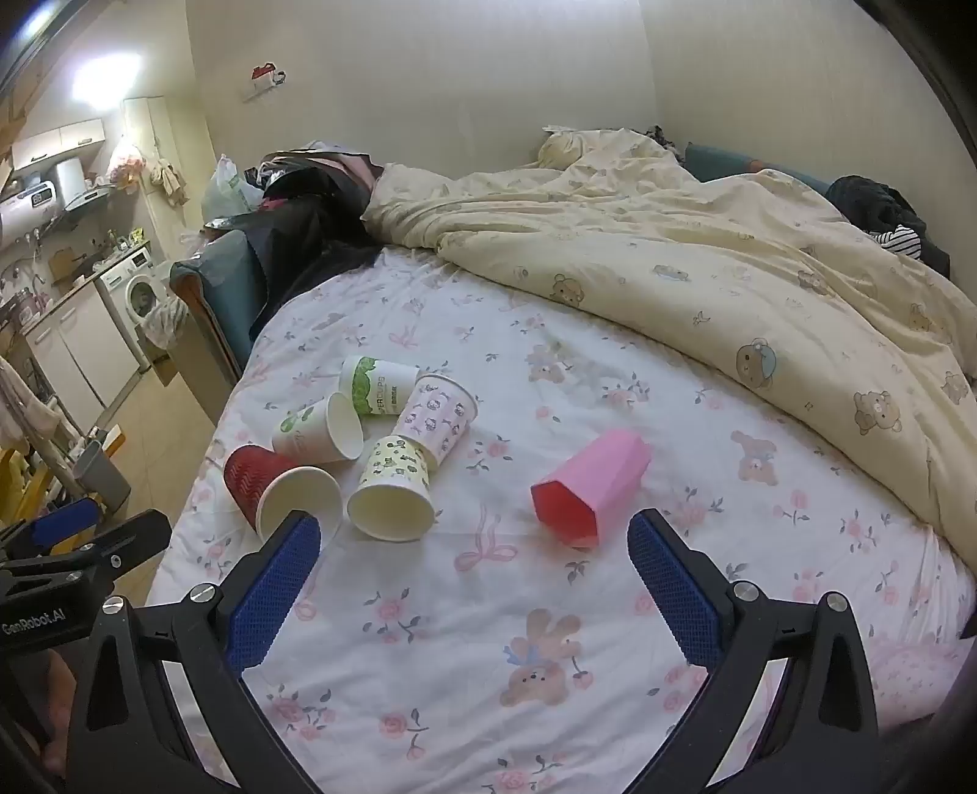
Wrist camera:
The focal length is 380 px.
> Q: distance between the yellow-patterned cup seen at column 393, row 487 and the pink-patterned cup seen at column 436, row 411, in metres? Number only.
0.092
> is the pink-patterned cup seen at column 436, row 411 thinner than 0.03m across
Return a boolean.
false
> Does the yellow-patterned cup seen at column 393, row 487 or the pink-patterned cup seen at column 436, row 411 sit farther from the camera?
pink-patterned cup
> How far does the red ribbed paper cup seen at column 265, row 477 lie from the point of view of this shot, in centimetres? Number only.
26.5
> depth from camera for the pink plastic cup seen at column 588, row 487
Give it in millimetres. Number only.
252
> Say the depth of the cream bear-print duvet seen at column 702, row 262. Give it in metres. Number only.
0.462
